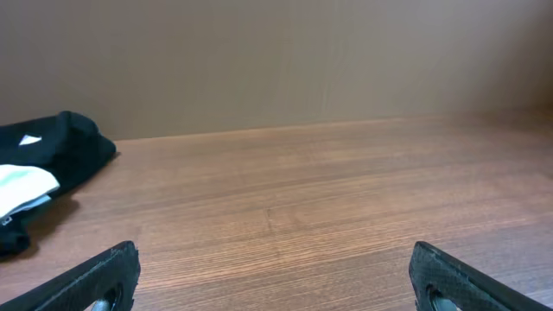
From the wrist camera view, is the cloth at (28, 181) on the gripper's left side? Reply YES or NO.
YES
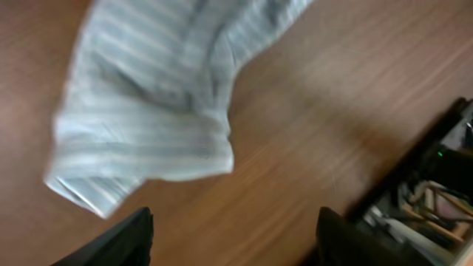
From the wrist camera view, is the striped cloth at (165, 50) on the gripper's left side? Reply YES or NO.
YES
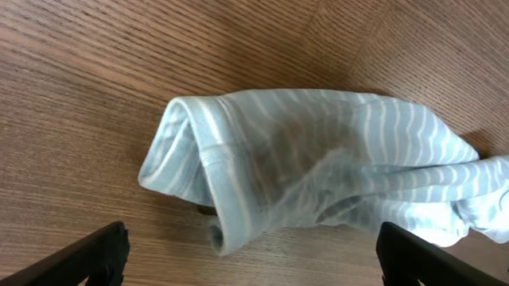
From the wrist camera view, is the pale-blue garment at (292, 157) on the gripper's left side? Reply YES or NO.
NO
